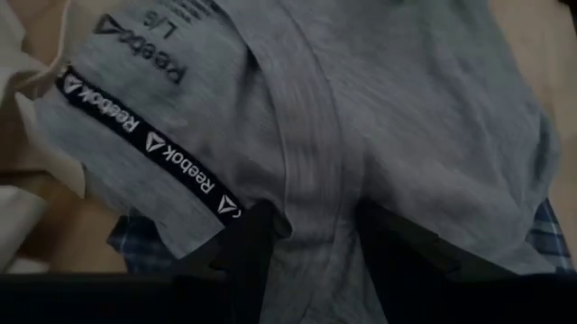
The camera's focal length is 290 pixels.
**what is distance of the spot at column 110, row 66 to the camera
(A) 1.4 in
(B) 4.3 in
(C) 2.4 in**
(B)

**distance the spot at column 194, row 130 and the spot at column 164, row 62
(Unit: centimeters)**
2.8 cm

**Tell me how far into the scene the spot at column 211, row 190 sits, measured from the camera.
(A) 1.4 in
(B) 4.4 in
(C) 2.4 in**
(B)

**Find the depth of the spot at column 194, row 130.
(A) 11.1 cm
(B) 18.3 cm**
(A)

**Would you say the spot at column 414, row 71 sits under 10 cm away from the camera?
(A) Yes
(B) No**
(B)

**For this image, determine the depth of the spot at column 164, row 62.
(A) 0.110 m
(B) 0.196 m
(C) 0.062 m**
(A)

